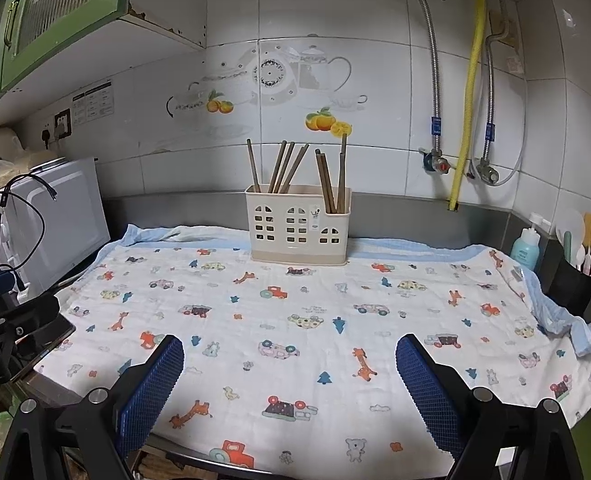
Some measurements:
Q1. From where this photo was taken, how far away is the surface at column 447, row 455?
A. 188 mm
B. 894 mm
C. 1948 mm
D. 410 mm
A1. A

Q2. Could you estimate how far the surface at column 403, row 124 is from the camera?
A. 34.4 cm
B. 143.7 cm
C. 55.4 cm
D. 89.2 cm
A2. C

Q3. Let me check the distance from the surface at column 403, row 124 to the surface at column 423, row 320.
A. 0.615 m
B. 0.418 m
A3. B

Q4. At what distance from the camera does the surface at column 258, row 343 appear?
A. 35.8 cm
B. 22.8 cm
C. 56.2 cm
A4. A

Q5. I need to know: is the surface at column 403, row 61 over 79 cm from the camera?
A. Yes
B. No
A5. B

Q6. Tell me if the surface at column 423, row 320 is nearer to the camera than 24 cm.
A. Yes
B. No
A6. B

